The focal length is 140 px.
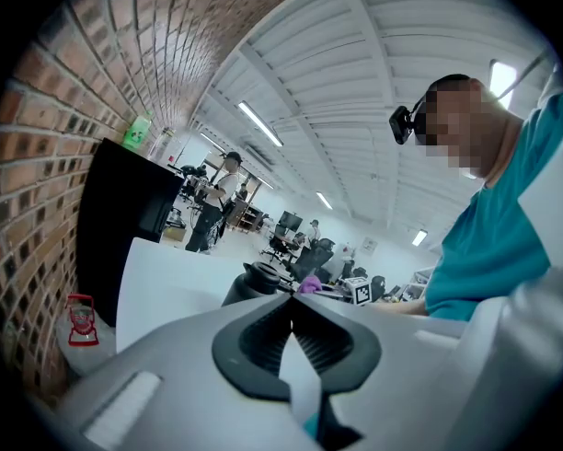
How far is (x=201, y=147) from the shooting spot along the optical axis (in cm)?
448.6

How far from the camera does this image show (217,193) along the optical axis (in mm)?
1569

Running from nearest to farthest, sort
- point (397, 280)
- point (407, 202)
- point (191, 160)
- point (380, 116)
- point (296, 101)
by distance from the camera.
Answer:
1. point (380, 116)
2. point (296, 101)
3. point (407, 202)
4. point (397, 280)
5. point (191, 160)

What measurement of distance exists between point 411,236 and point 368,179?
2.603 m

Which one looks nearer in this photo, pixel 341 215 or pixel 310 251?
pixel 310 251

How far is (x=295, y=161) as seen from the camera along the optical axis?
13.166 ft

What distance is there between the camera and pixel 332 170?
10.659 ft

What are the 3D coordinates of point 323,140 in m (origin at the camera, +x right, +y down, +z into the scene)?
(0.835, -1.733, 2.506)

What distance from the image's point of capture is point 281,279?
1.207 feet

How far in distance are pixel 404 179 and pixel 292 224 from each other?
324.2cm

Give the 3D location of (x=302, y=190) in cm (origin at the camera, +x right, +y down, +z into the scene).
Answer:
(71.0, -119.5, 469.4)

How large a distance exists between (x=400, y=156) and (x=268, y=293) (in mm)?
2686

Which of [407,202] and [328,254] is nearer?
[328,254]

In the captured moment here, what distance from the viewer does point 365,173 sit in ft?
8.865

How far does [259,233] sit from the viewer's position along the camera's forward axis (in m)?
4.822

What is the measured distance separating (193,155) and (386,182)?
6.154 m

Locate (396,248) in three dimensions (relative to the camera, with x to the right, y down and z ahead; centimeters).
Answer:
(353.2, 71.9, 352.2)

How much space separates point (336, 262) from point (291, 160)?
349.1 cm

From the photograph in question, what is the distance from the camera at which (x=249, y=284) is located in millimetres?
333

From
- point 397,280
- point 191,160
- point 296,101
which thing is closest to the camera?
point 296,101

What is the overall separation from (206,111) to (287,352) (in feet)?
17.644

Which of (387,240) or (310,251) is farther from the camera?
(387,240)

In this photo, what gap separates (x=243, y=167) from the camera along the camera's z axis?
4480 mm
